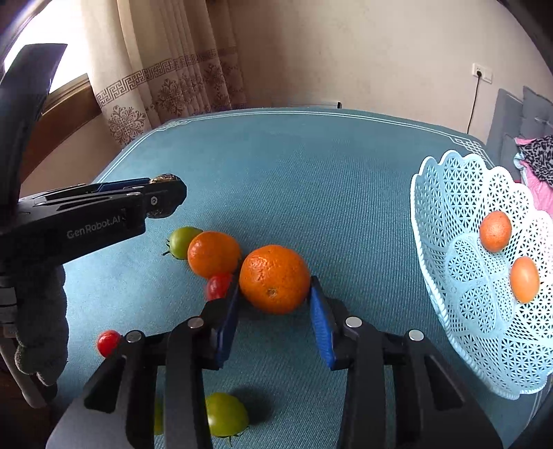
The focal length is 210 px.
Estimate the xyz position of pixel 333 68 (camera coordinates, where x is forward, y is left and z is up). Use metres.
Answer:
(0.928, -0.337, 0.913)

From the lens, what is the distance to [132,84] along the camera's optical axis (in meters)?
0.392

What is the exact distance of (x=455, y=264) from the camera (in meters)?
0.128

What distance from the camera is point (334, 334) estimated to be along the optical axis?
7.1cm

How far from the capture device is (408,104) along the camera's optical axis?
3.044ft

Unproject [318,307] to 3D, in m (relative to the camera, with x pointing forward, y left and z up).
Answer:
(0.092, -0.020, -0.037)

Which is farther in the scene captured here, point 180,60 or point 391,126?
point 180,60

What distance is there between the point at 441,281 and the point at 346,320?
10.5 centimetres

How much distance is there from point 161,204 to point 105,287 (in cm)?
13.1

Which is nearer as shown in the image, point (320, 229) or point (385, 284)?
point (385, 284)

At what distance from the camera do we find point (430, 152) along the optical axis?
24.1 cm

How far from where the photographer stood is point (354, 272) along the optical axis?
0.150 m

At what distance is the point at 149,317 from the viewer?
0.144 metres

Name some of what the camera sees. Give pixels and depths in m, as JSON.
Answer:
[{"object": "red cherry tomato", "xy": [218, 286], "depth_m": 0.130}, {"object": "green tomato", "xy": [180, 242], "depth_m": 0.162}]

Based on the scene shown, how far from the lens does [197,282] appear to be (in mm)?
161

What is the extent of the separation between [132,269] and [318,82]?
1303 mm

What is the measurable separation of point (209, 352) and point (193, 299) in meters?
0.096

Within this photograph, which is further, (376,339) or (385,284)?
(385,284)
